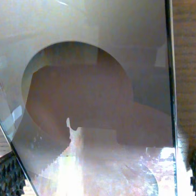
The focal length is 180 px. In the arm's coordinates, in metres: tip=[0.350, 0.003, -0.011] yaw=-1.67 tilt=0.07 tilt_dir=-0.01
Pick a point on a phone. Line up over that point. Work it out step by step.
Phone: at (90, 81)
Going straight down, the gripper lands at: (112, 160)
Gap right in the picture ≈ -0.010 m
Gap up in the picture ≈ 0.045 m
Picture right, in the arm's axes = (cos(yaw), sin(yaw)) = (cos(-1.67), sin(-1.67)) = (-0.099, -0.995)
Picture up, in the arm's axes = (-sin(yaw), cos(yaw)) = (0.995, -0.099)
Move = gap right × picture right + gap up × picture up = -0.010 × (-0.099, -0.995) + 0.045 × (0.995, -0.099) = (0.046, 0.005) m
New position = tip + move = (0.350, 0.003) + (0.046, 0.005) = (0.396, 0.008) m
Length of the move = √(0.046² + 0.005²) = 0.046 m
Already lined up (within 0.02 m)? 0.046 ≥ 0.02, so no
